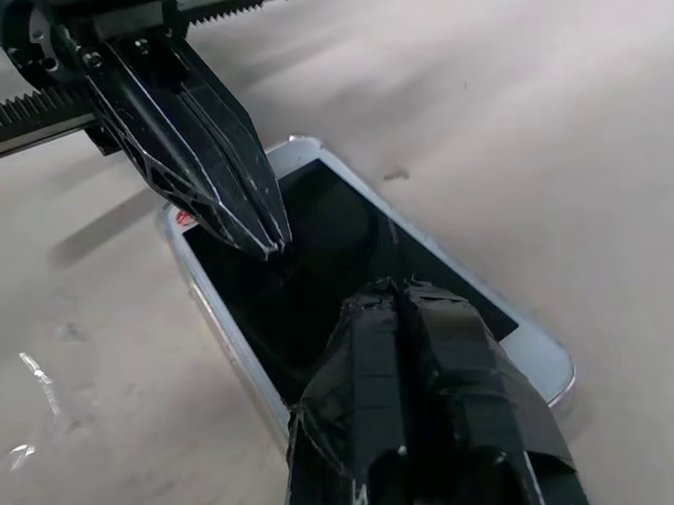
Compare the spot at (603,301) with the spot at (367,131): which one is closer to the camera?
The spot at (603,301)
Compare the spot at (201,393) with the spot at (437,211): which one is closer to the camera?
The spot at (201,393)
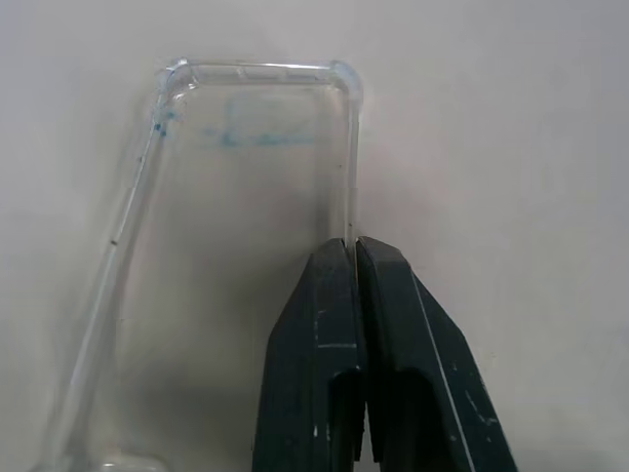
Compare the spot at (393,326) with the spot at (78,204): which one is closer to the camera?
The spot at (393,326)
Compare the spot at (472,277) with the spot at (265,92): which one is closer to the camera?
The spot at (472,277)
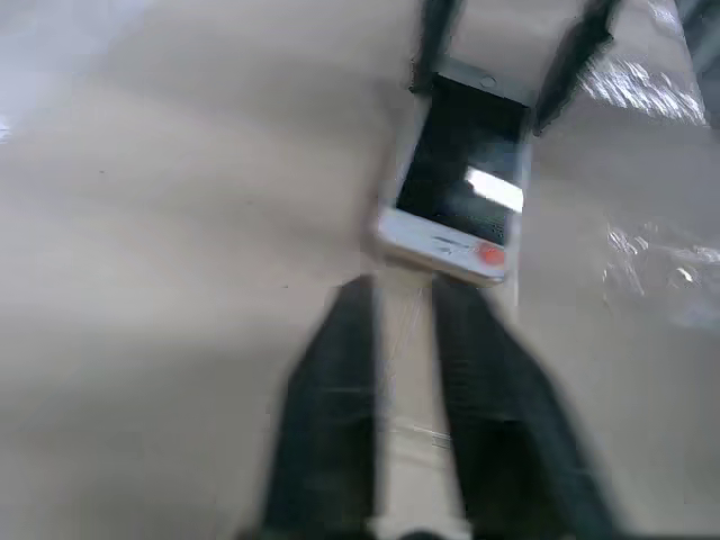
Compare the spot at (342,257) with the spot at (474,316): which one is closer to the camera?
The spot at (474,316)
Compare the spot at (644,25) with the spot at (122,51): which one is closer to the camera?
The spot at (122,51)
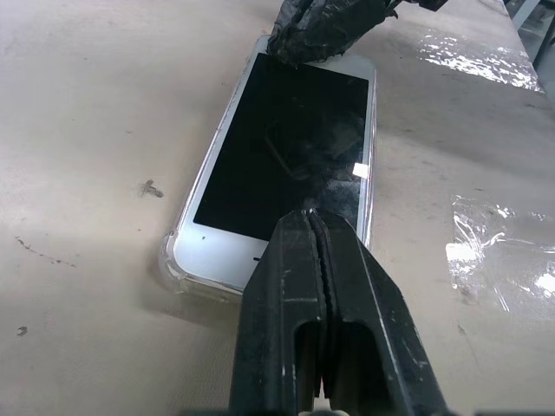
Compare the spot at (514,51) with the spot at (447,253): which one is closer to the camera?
The spot at (447,253)
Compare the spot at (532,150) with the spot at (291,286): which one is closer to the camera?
The spot at (291,286)
